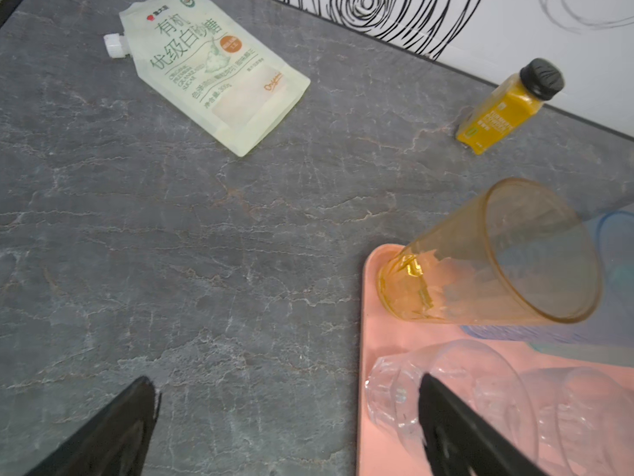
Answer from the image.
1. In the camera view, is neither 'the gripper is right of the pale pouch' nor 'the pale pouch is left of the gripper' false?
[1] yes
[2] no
[1] yes
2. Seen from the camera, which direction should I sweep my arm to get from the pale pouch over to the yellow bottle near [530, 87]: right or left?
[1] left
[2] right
[2] right
